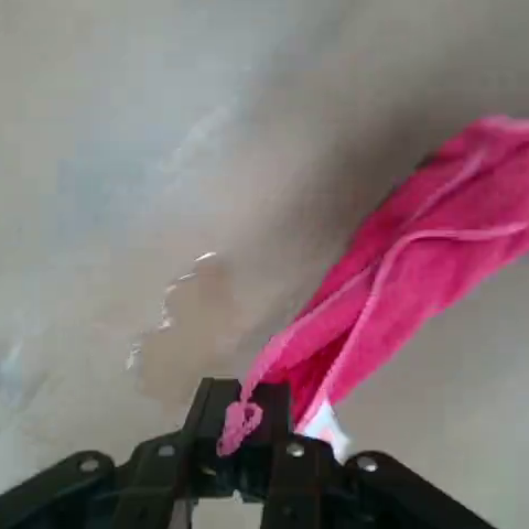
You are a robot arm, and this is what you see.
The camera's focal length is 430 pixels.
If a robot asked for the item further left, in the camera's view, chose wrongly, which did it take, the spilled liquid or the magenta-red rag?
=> The magenta-red rag
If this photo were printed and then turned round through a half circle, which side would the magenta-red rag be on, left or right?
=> Left
